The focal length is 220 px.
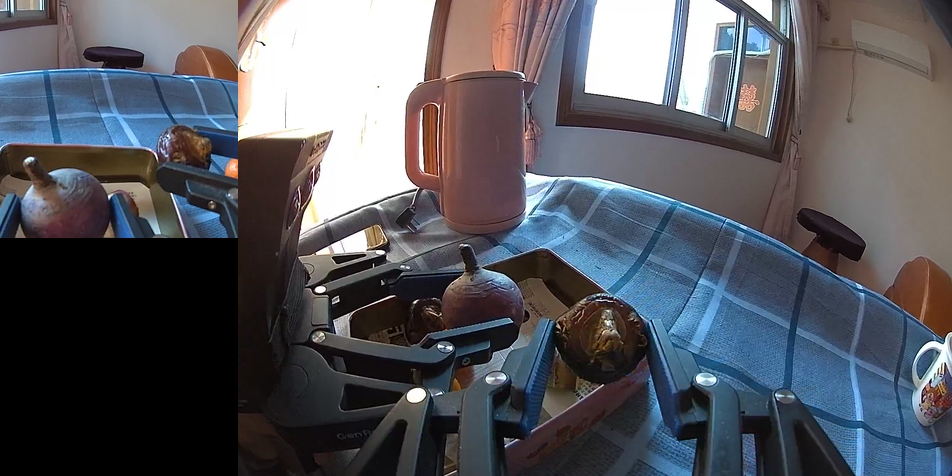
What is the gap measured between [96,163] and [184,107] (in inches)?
10.63

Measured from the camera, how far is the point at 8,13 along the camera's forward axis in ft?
4.751

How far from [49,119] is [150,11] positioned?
2.322m

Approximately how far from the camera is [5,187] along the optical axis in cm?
18.3

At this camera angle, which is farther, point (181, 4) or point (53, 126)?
point (181, 4)

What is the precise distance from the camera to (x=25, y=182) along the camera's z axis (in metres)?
0.201

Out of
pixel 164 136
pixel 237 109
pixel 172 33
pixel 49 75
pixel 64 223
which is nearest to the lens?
pixel 64 223

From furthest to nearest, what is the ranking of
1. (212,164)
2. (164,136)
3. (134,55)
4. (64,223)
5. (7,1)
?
1. (134,55)
2. (7,1)
3. (212,164)
4. (164,136)
5. (64,223)

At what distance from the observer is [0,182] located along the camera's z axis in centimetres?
17.7

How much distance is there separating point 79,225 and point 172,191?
56mm

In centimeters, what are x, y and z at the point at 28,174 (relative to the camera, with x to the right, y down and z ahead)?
(-4.1, 2.5, 9.1)

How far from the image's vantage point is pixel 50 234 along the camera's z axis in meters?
0.083

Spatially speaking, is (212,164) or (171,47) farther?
(171,47)

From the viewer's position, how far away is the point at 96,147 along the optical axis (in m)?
0.203

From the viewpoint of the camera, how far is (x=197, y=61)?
5.004 feet

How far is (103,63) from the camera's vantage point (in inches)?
84.29

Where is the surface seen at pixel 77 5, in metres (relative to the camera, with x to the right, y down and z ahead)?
(-0.405, -1.344, 2.285)

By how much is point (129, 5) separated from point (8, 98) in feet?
7.606

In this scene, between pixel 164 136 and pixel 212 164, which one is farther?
pixel 212 164

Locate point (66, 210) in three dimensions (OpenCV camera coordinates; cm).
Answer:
(-2.2, 4.0, 8.8)

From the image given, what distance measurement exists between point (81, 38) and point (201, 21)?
1418mm

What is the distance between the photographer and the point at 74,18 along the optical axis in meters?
2.350

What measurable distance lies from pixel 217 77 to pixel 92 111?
1154 mm
